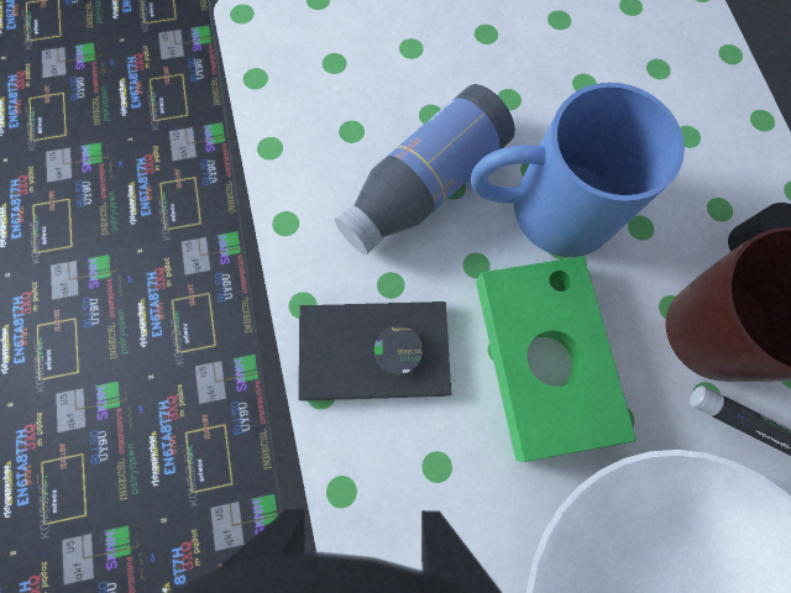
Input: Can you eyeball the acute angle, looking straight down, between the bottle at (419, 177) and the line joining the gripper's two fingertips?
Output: 45 degrees.
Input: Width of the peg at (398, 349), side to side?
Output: 1 inch.
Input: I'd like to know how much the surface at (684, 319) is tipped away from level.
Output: 84 degrees.
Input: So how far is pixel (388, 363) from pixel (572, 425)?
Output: 4 inches.
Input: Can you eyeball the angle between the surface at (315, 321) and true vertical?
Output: 90 degrees.
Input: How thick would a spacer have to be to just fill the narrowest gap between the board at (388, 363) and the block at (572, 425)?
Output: 1 inch.
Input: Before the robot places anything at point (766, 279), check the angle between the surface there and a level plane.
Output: 84 degrees.
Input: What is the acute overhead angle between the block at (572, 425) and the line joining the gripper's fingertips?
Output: 79 degrees.
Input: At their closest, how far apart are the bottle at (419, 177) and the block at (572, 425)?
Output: 2 inches.
